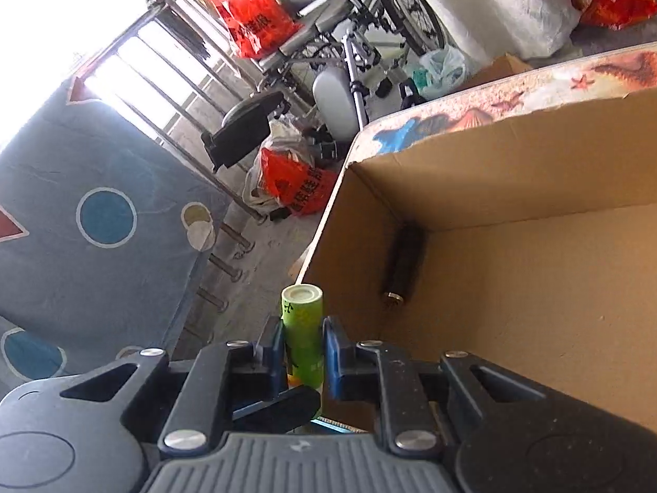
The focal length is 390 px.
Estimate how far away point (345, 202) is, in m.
0.36
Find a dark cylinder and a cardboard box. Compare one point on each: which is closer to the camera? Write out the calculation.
Dark cylinder: pixel (403, 265), depth ≈ 39.5 cm
Cardboard box: pixel (505, 165), depth ≈ 28.3 cm
Comparison: 28.3 < 39.5
Answer: cardboard box
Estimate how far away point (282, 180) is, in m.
1.45
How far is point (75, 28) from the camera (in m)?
1.46
